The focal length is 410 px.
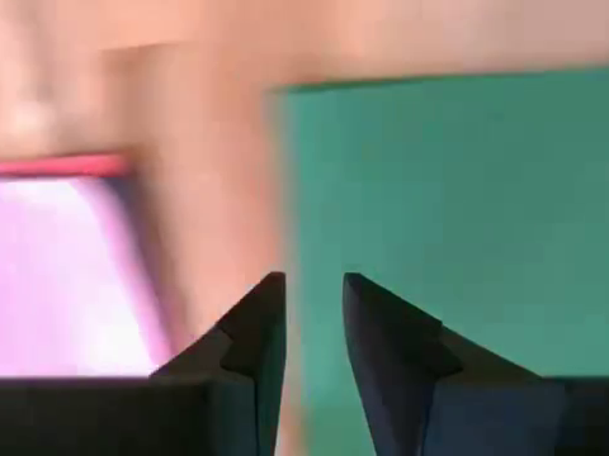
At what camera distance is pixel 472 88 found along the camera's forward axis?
0.14m

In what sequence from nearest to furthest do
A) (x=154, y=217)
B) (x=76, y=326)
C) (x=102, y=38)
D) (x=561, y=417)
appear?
(x=561, y=417) < (x=102, y=38) < (x=154, y=217) < (x=76, y=326)

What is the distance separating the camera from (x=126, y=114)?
174 millimetres

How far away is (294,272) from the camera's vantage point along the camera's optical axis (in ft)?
0.59

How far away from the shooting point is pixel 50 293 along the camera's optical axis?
0.22 metres

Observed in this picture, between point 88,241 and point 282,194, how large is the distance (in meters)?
0.11

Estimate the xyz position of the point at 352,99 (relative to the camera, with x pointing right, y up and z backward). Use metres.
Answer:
(0.017, 0.046, -0.147)

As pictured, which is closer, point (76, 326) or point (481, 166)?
point (481, 166)

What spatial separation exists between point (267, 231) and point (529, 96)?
10.6 centimetres

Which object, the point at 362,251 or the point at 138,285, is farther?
the point at 138,285

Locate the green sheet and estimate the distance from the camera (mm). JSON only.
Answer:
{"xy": [484, 202], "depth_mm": 149}

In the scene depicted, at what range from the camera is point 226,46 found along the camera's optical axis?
153 millimetres

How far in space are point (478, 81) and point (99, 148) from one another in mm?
159

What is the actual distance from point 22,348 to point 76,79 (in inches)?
7.01

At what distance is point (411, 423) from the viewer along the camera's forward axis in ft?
0.22

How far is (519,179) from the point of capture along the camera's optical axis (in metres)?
0.14

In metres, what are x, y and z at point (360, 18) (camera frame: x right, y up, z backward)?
(0.019, 0.070, -0.138)

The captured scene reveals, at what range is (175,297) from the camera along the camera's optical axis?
0.653 feet
